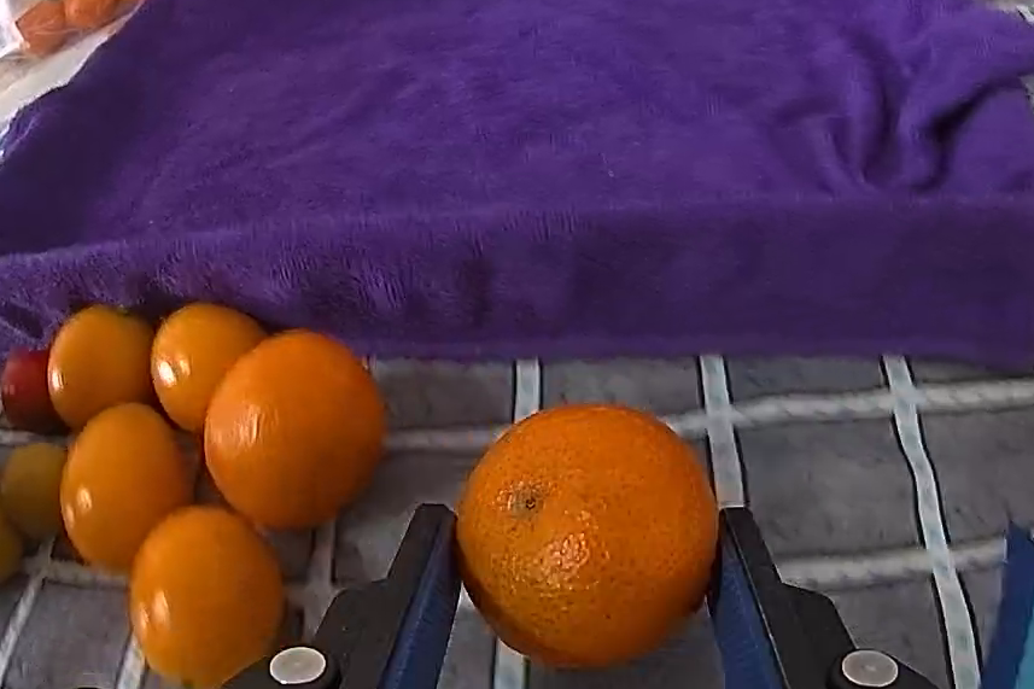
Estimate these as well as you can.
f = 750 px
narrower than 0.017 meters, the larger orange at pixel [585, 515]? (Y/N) N
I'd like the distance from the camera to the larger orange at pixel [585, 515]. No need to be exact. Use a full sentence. The larger orange at pixel [585, 515] has a depth from the camera of 0.09 meters.
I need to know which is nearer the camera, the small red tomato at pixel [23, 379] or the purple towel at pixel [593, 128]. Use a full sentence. In the comparison between the small red tomato at pixel [23, 379] and the purple towel at pixel [593, 128], the closer to the camera is the small red tomato.
